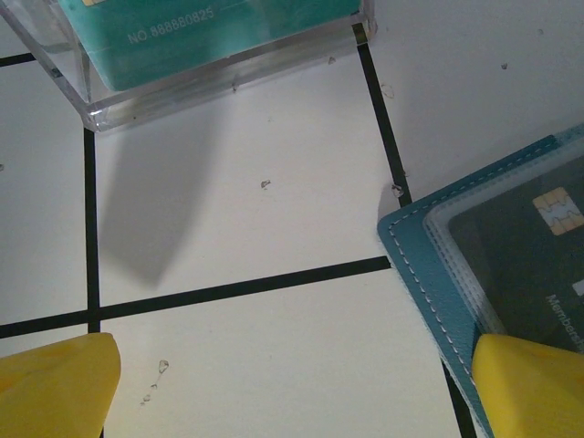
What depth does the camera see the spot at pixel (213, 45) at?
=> 11.5 cm
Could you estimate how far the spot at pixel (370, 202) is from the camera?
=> 11.1 cm
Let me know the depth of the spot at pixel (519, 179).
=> 10.4 cm
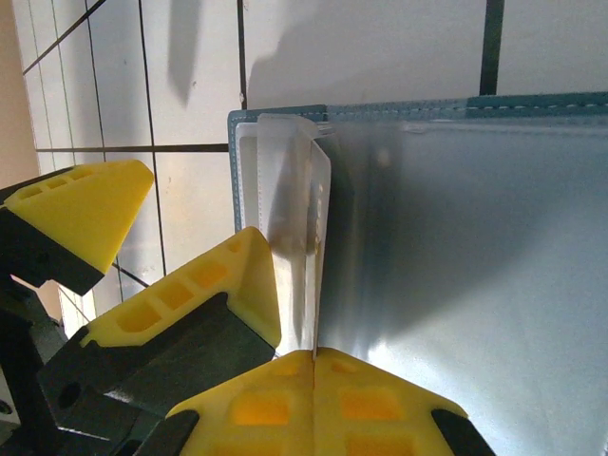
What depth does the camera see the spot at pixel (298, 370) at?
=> 7.8 cm
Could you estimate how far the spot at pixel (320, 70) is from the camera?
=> 12.5 cm
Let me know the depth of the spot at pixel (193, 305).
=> 10.5 cm
